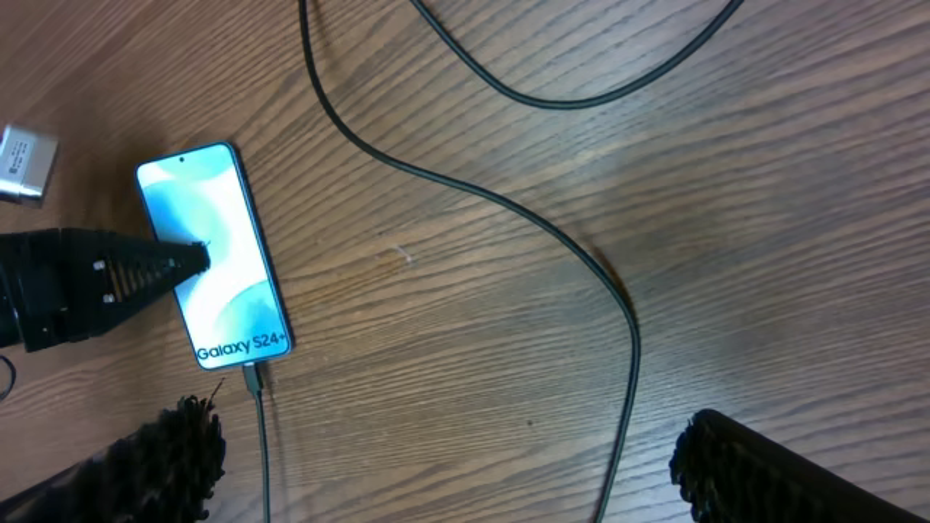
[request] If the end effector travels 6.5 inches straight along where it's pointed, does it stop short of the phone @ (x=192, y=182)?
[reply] yes
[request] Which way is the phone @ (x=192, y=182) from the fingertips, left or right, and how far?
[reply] left by 19.6 centimetres
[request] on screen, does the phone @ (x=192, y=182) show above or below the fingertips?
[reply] above
